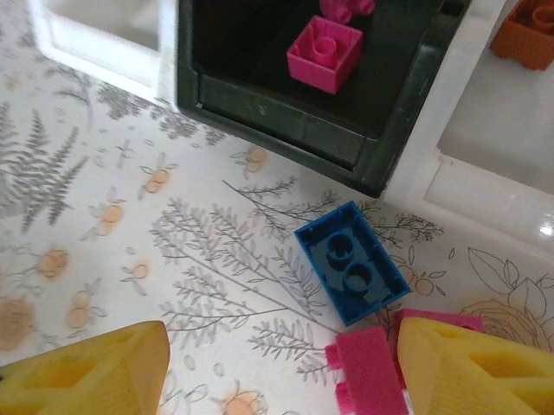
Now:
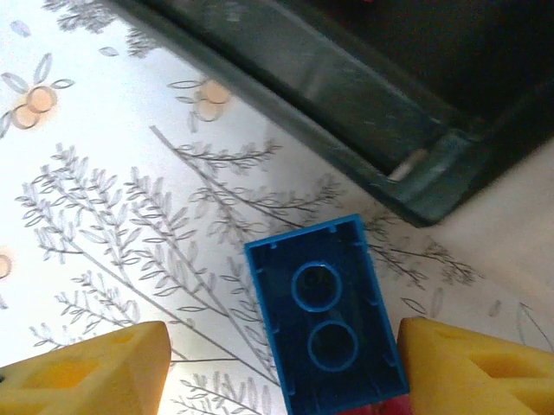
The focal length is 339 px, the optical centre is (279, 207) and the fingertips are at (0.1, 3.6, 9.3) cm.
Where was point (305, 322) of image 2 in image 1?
[337, 269]
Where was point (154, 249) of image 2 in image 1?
[230, 248]
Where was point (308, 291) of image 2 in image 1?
[335, 250]
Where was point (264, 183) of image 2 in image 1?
[291, 200]
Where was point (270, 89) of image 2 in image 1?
[282, 140]
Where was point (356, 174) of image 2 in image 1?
[337, 175]
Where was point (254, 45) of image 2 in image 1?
[273, 122]
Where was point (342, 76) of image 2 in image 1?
[315, 126]
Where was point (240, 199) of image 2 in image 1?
[277, 211]
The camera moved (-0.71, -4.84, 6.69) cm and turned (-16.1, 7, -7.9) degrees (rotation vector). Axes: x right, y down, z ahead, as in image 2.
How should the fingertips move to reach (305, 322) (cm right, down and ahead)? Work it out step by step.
In image 1: (337, 269)
Lens distortion: small
Without the rotation = (337, 269) rotated by (16.1, -7, 7.9) degrees = (292, 177)
Parallax in y = 177 - 322 = -145 px
Pixels from centre = 177 - 207 = -30 px
Depth = (focal length * move down - pixels from centre * move ahead) / parallax = (339 * (-4.84) - (-30) * 6.69) / (-145) = (-1640.76 - (-200.7)) / (-145) = -1440.06 / (-145) = 9.9 cm
Right of the camera = (x - centre x) * depth / focal length = (305 - 279) * 9.9 / 339 = 0.8 cm
Down from the camera = (y - centre y) * depth / focal length = (322 - 207) * 9.9 / 339 = 3.4 cm
From the fingertips = (right, down, depth) - fingertips = (0.8, 3.4, 9.9) - (0.1, 3.6, 9.3) = (0.7, -0.2, 0.6) cm
Between the fingers? maybe
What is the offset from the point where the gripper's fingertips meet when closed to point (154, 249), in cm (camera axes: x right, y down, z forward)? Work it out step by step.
In image 1: (230, 248)
Lens distortion: small
Without the rotation = (230, 248) rotated by (16.1, -7, 7.9) degrees = (187, 142)
Parallax in y = 142 - 249 = -107 px
Pixels from centre = 142 - 207 = -65 px
Depth = (focal length * move down - pixels from centre * move ahead) / parallax = (339 * (-4.84) - (-65) * 6.69) / (-107) = (-1640.76 - (-434.85)) / (-107) = -1205.91 / (-107) = 11.3 cm
Right of the camera = (x - centre x) * depth / focal length = (154 - 279) * 11.3 / 339 = -4.2 cm
Down from the camera = (y - centre y) * depth / focal length = (249 - 207) * 11.3 / 339 = 1.4 cm
From the fingertips = (right, down, depth) - fingertips = (-4.2, 1.4, 11.3) - (0.1, 3.6, 9.3) = (-4.3, -2.2, 2.0) cm
Between the fingers? no
